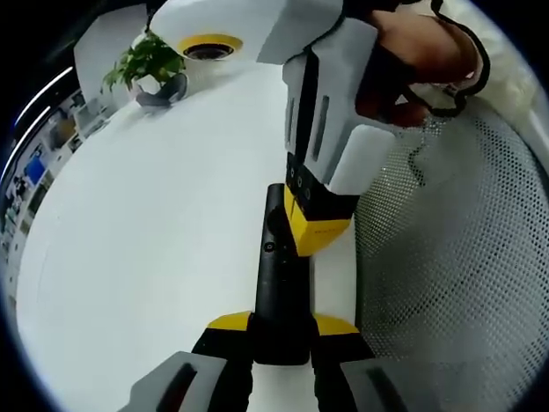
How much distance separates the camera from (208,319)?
117 mm

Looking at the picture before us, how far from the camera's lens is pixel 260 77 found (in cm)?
50.1

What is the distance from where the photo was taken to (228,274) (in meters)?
0.140

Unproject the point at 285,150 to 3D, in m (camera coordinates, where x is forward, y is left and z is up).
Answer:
(0.231, -0.014, 0.071)

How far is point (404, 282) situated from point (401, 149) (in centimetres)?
13.3

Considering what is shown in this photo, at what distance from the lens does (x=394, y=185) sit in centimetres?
15.5

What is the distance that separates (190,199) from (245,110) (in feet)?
0.732

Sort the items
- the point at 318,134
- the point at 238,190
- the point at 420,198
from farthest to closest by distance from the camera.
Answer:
the point at 238,190 > the point at 420,198 > the point at 318,134

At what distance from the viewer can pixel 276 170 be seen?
0.209m

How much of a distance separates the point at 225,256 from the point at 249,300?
4.3cm

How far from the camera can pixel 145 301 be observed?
123 millimetres

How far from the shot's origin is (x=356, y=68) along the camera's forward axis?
4.1cm

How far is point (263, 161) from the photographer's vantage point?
22.0 cm

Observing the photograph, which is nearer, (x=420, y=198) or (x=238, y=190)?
(x=420, y=198)

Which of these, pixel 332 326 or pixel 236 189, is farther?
pixel 236 189

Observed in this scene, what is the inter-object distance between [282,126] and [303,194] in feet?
0.709

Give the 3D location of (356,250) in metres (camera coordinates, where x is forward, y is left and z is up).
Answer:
(0.153, -0.074, -0.039)

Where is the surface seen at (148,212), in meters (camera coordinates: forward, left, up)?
(0.185, 0.151, -0.005)

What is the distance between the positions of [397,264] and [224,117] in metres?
0.344

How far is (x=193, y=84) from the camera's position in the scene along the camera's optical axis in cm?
46.5

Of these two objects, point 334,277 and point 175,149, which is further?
point 175,149

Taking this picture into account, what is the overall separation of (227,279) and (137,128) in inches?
19.03

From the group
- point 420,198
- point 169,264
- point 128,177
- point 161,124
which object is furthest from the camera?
point 161,124
